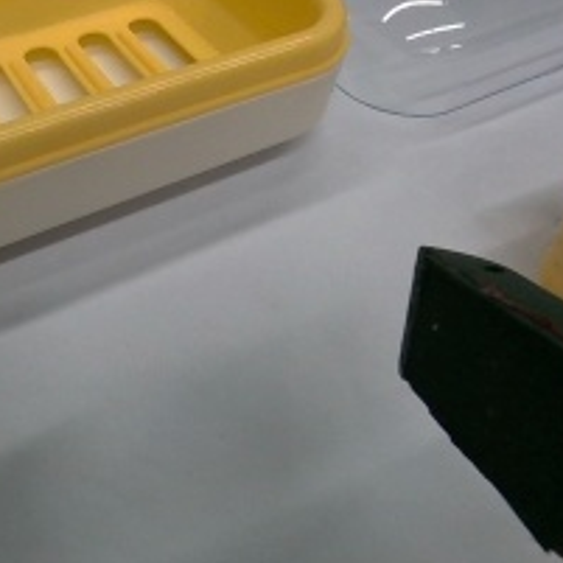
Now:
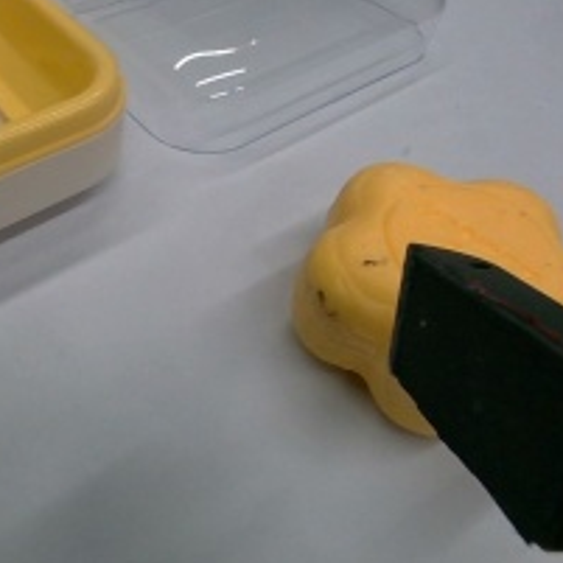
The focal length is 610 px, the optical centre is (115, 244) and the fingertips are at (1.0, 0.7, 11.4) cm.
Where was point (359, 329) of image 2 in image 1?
out of view
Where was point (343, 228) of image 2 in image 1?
out of view
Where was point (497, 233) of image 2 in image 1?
out of view
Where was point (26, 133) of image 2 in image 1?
[229, 70]
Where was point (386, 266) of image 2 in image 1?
out of view
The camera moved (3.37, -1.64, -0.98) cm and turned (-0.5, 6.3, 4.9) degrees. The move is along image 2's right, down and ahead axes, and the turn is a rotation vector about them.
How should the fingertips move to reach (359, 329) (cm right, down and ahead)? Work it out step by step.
Match in image 1: out of view, so can't triangulate
Depth by eye ≈ 12.6 cm
Right of the camera = (x − centre x) × depth / focal length = (359 − 115) × 12.6 / 610 = 5.0 cm
Down from the camera = (y − centre y) × depth / focal length = (329 − 244) × 12.6 / 610 = 1.8 cm
Offset = (right, down, depth) − fingertips = (5.0, 1.8, 12.6) − (1.0, 0.7, 11.4) = (4.0, 1.1, 1.2) cm
Between the fingers? maybe
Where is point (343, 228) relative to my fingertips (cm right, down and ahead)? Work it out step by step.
Match in image 1: out of view, so can't triangulate
Depth by eye ≈ 13.5 cm
Right of the camera = (x − centre x) × depth / focal length = (343 − 115) × 13.5 / 610 = 5.0 cm
Down from the camera = (y − centre y) × depth / focal length = (228 − 244) × 13.5 / 610 = -0.4 cm
Offset = (right, down, depth) − fingertips = (5.0, -0.4, 13.5) − (1.0, 0.7, 11.4) = (4.0, -1.1, 2.1) cm
Between the fingers? no
